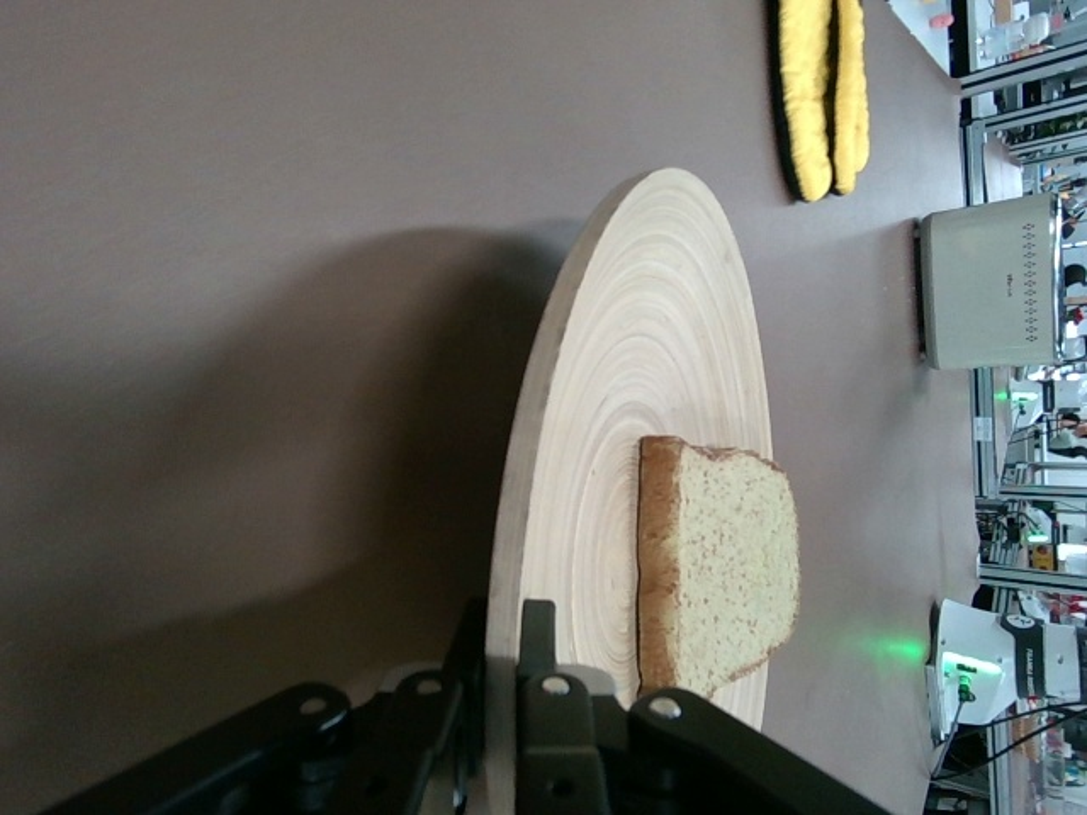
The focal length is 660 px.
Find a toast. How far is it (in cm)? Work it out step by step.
Location: (724, 562)
Opposite edges: (717, 449), (717, 690)
Apparent size = 690 − 449 = 241 px
True size ≈ 10.3 cm
Depth = focal length × true size ÷ apparent size = 660 × 10.3 ÷ 241 = 28.2 cm
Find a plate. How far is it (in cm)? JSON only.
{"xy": [627, 389], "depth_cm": 24.9}
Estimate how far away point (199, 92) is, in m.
0.171
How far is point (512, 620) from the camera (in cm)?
13.4
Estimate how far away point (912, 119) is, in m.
1.042
